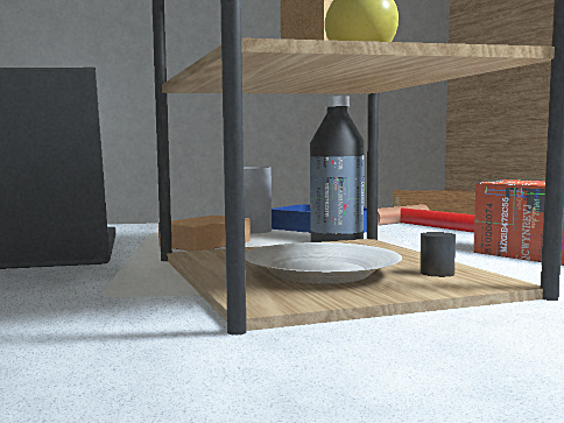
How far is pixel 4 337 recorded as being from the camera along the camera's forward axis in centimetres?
37.7

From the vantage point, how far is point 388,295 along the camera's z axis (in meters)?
0.464

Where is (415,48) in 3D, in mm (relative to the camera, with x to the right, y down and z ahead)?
(94, -116, 424)

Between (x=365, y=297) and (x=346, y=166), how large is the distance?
30.7cm

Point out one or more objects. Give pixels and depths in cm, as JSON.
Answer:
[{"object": "ball", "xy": [361, 15], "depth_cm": 46.0}, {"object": "plate", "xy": [322, 261], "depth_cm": 57.7}, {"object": "box", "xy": [201, 233], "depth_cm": 70.4}, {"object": "cylinder", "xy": [437, 254], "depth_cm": 52.7}]

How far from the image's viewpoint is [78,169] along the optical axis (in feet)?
1.829

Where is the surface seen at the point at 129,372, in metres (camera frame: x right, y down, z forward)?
(-0.087, 0.093, 0.321)

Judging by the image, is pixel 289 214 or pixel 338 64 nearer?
pixel 338 64

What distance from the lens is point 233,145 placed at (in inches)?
14.74

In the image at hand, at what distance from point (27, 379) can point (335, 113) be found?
0.537 metres

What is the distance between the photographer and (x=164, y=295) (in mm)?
492

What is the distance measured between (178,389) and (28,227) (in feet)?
1.189

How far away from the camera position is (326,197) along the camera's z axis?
29.26 inches

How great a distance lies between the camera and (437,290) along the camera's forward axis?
480mm

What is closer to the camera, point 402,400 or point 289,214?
point 402,400

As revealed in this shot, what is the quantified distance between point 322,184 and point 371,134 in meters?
0.086

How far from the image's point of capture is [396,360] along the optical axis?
34.8 cm
